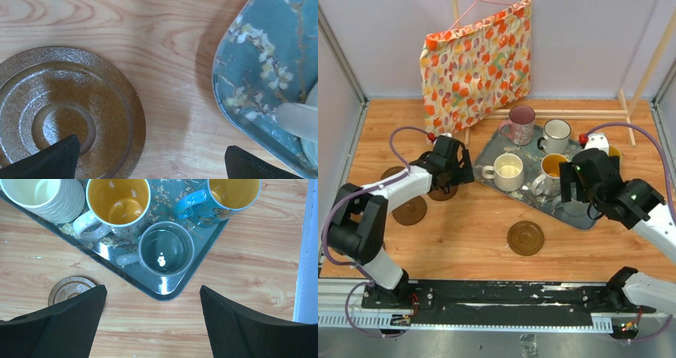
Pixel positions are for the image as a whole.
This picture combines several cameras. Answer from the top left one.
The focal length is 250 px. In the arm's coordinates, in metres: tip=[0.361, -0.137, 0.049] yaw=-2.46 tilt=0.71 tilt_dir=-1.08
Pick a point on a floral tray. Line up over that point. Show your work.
Floral tray: at (275, 44)
Spot straight below the gripper: (144, 135)
Error right in the image ≈ 0.092 m
Error up in the image ≈ 0.066 m
Image right, in the arm's axes = (cos(yaw), sin(yaw)) = (cos(-2.46), sin(-2.46)) = (-0.777, -0.630)
Image up, in the arm's axes = (-sin(yaw), cos(yaw)) = (0.630, -0.777)
Move = error right × image right + error up × image up = 0.092 × (-0.777, -0.630) + 0.066 × (0.630, -0.777) = (-0.030, -0.109) m
Goal = tip + move = (0.361, -0.137) + (-0.030, -0.109) = (0.331, -0.246) m
Length of the move = √((-0.030)² + (-0.109)²) = 0.113 m
Lined up before the move (within 0.02 m)? 0.113 ≥ 0.02, so no
